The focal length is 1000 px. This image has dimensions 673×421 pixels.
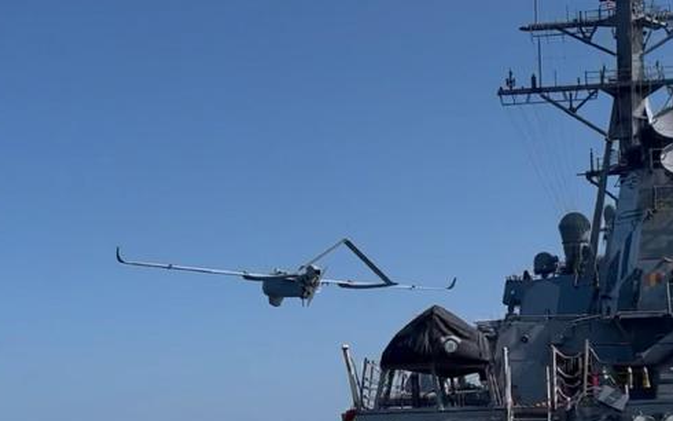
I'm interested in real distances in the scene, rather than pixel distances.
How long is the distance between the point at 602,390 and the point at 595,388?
197 millimetres

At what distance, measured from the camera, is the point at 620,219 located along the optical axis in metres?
21.7

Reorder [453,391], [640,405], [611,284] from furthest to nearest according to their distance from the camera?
[611,284]
[453,391]
[640,405]

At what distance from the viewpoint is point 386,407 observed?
16.5 meters

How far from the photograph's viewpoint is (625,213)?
70.4ft

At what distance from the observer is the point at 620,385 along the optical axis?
50.2 ft

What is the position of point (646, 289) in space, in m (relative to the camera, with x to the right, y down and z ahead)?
(5.55, 1.41, 17.68)

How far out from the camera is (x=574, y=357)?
51.9ft

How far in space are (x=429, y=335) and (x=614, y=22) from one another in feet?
46.6

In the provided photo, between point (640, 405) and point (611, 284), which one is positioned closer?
point (640, 405)

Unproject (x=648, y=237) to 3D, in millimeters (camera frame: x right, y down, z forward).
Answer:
(6137, 524, 19428)

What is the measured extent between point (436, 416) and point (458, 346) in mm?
1318

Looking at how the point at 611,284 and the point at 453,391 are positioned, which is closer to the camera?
the point at 453,391

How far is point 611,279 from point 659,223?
91.6 inches

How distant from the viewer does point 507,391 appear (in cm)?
1474

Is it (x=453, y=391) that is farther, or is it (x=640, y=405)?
(x=453, y=391)

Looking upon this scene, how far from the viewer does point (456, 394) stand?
17733 millimetres

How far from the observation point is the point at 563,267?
2706 cm

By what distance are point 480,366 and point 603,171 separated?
11.1m

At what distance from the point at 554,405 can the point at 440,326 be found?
2.26 metres

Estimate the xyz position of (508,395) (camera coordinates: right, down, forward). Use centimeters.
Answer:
(256, 274, 1465)

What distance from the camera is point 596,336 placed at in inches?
689

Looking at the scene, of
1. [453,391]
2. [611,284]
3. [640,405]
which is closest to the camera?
[640,405]
